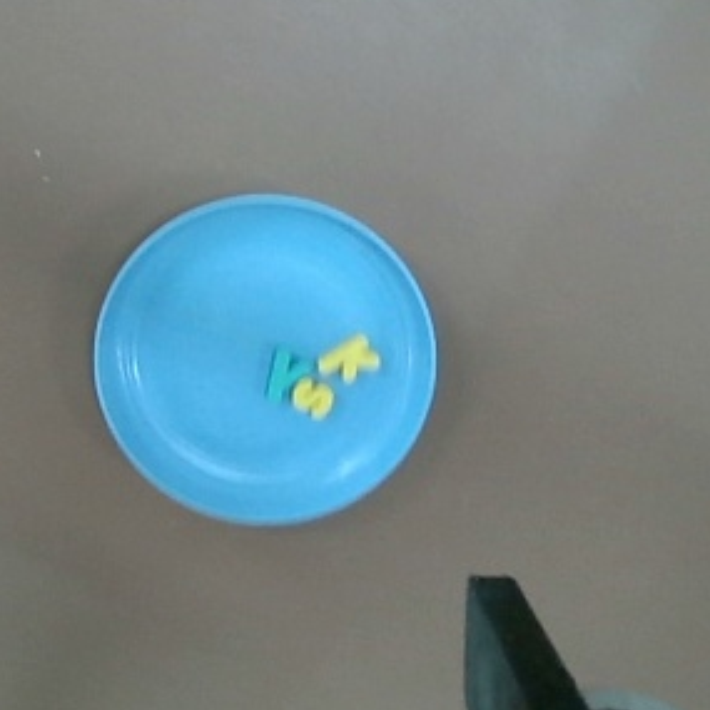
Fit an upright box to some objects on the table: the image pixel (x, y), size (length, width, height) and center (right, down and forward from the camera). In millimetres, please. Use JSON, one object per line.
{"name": "blue plate", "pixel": [260, 359], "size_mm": [194, 192, 21], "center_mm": [-52, 2, 578]}

